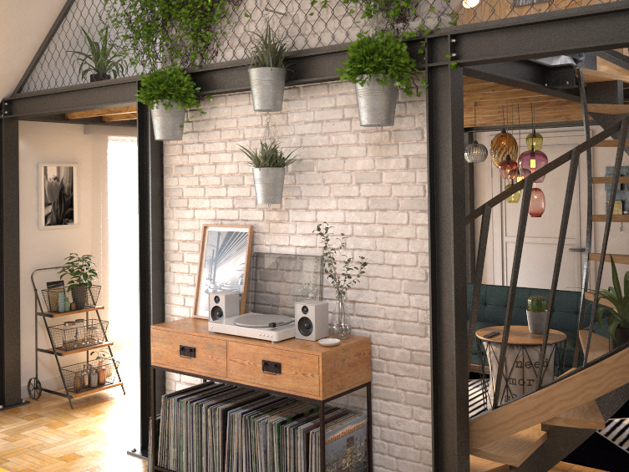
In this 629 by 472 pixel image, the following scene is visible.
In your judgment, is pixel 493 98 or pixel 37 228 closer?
pixel 493 98

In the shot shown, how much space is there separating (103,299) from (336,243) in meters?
3.62

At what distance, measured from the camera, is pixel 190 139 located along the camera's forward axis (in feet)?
15.7

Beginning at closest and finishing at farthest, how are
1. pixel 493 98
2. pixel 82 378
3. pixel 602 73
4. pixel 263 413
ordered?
1. pixel 263 413
2. pixel 602 73
3. pixel 493 98
4. pixel 82 378

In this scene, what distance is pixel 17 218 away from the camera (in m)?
6.13

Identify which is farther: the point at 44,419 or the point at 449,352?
the point at 44,419

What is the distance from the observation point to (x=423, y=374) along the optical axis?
3.83 m

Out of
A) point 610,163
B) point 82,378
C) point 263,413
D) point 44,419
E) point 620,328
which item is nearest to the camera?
point 620,328

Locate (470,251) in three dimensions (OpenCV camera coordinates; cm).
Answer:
(182, 18, 866)

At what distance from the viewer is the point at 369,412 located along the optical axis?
4.00m

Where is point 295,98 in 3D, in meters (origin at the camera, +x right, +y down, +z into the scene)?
(-0.11, -0.80, 4.23)

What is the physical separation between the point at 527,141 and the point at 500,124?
2.21 metres

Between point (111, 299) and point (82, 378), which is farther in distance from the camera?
point (111, 299)

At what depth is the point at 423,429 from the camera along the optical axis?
152 inches

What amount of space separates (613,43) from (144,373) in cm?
361

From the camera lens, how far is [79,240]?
6.80 m

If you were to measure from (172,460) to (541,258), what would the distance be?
5.22 metres

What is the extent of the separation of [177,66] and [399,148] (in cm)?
164

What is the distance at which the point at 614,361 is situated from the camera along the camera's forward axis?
11.4ft

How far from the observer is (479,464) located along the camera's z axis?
14.0 ft

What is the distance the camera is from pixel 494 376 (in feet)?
18.2

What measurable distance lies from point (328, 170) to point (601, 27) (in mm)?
1626

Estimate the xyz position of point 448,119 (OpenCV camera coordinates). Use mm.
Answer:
(657, -570, 3593)
